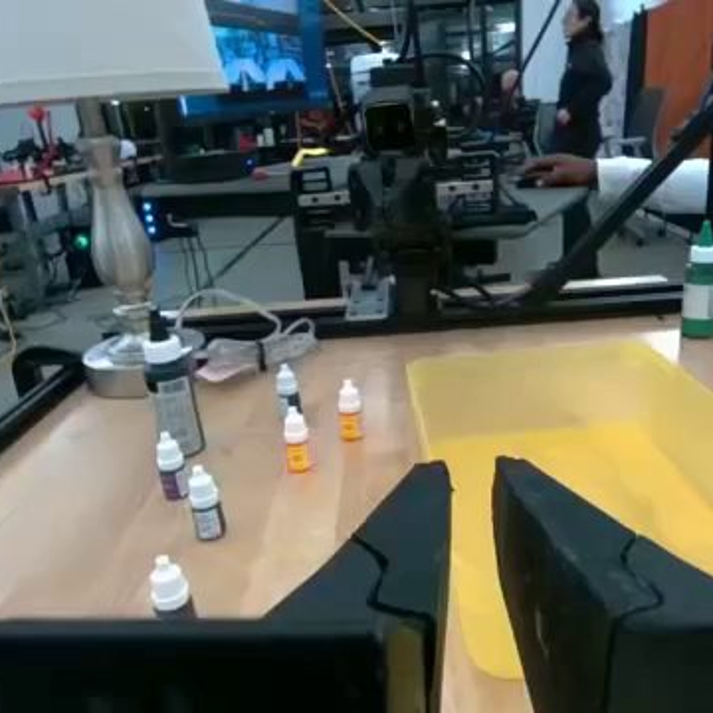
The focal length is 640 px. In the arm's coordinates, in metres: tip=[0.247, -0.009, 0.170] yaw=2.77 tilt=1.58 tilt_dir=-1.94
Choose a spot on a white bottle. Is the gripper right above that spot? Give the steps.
White bottle: at (206, 502)
Going straight down, the gripper lands: below the image
Error right in the image ≈ -0.145 m
Error up in the image ≈ 0.251 m
Image right, in the arm's axes = (cos(yaw), sin(yaw)) = (cos(2.77), sin(2.77)) = (-0.932, 0.363)
Image up, in the arm's axes = (-sin(yaw), cos(yaw)) = (-0.363, -0.932)
Move = error right × image right + error up × image up = -0.145 × (-0.932, 0.363) + 0.251 × (-0.363, -0.932) = (0.044, -0.287) m
Target = tip + move = (0.247, -0.009) + (0.044, -0.287) = (0.291, -0.296) m
Distance to move = √(0.044² + (-0.287)²) = 0.290 m
Lined up (within 0.02 m)? 0.290 ≥ 0.02, so no
